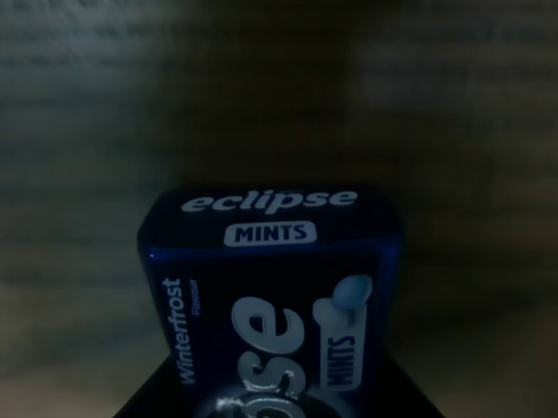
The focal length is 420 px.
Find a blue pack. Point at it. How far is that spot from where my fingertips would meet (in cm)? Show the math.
Where the fingertips would meet: pixel (291, 346), depth ≈ 9.9 cm
Blue pack: pixel (271, 260), depth ≈ 6.1 cm
Forward = object depth - fingertip depth = 6.1 - 9.9 = -3.8 cm
Right of the fingertips ≈ -0.3 cm
Down from the fingertips ≈ -2.4 cm
Total distance = √(forward² + right² + down²) = √((-3.8)² + (-0.3)² + (-2.4)²) = 4.5 cm
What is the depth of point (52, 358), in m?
0.096
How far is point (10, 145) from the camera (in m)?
0.074
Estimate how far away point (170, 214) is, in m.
0.069
